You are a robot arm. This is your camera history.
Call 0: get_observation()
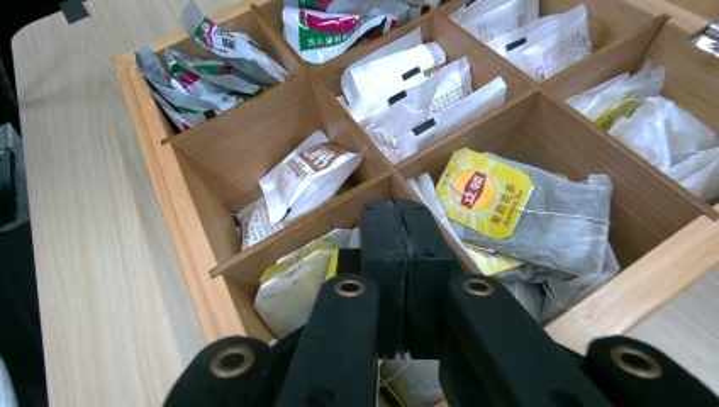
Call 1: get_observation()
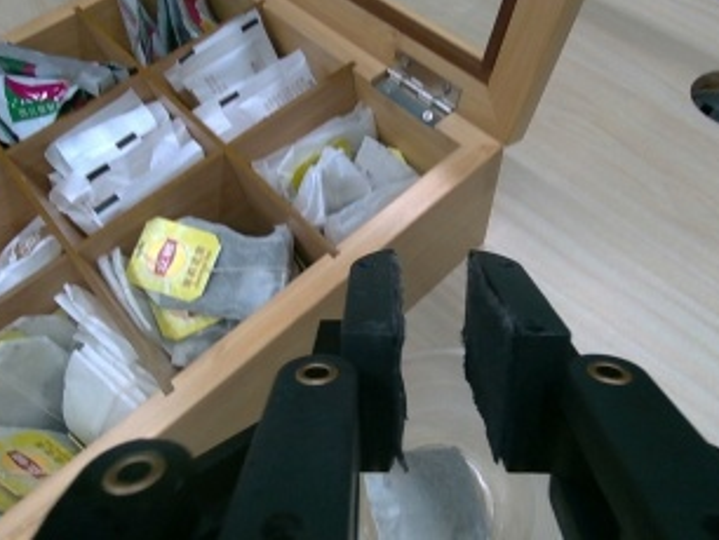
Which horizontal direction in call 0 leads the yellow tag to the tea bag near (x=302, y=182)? left
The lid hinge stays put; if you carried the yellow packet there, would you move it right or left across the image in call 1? right
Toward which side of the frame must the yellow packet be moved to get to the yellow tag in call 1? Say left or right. right
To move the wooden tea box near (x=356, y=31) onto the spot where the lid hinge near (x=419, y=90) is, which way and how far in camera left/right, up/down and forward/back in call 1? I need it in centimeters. right by 2.8, then down by 3.2, then back by 1.5
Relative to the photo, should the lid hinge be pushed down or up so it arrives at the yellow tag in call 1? down
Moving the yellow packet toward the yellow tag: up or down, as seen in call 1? up
